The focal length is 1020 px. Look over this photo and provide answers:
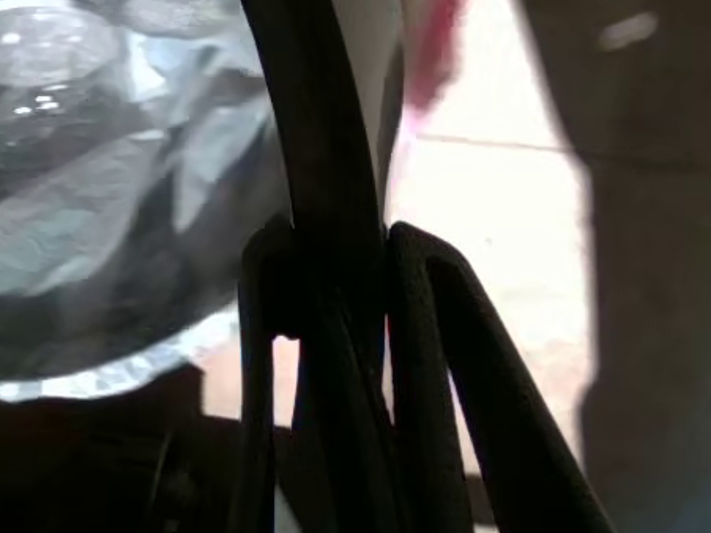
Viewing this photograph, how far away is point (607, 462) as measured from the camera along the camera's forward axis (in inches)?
27.37

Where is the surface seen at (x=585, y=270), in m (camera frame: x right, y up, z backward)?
(0.134, -0.003, -0.616)

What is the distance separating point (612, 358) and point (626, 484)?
109mm

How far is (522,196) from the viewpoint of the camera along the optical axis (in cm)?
59.1

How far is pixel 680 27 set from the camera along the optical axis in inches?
20.90

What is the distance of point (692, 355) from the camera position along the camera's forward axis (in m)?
0.64

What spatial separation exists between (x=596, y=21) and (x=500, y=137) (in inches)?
3.15

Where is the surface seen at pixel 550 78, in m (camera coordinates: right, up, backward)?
(0.101, 0.100, -0.550)

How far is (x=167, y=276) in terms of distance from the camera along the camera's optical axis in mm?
258

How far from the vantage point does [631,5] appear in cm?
52.6

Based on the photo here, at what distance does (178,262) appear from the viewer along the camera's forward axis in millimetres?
256

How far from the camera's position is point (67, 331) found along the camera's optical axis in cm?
26.9

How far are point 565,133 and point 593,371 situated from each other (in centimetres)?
16.9

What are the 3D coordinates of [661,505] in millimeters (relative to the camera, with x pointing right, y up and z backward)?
(208, -165, -713)

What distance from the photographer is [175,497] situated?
635 millimetres

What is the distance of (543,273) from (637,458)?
162mm
